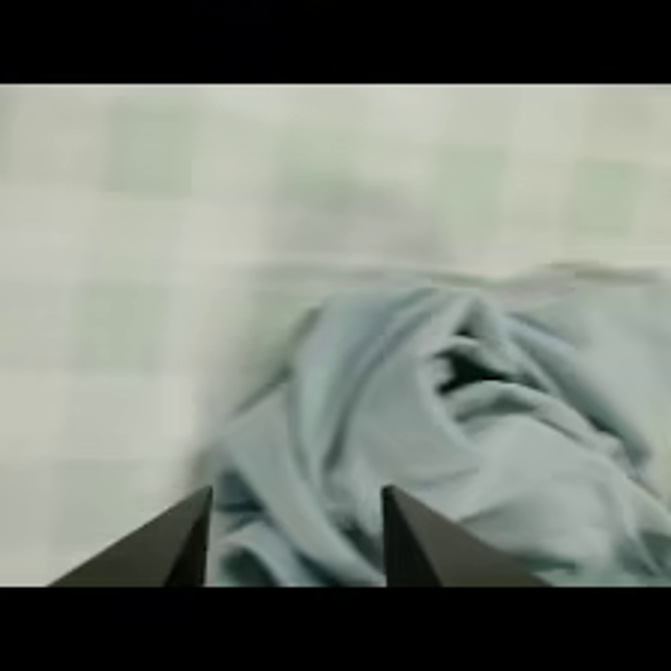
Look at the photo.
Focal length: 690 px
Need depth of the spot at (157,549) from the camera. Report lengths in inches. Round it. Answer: 6 inches
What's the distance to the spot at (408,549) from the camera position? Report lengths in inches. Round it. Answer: 7 inches
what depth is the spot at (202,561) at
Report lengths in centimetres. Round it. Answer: 18 centimetres
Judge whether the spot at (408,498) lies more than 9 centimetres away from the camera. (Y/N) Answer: Y
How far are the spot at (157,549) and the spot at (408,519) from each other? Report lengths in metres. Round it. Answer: 0.06 metres
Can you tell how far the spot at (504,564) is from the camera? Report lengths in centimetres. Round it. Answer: 14 centimetres
